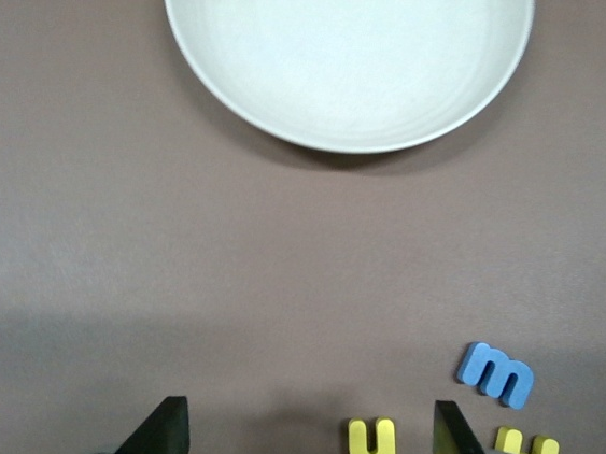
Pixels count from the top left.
To point right at the plate at pixel [336, 75], I need to shift 0 inches to the right and 6 inches up.
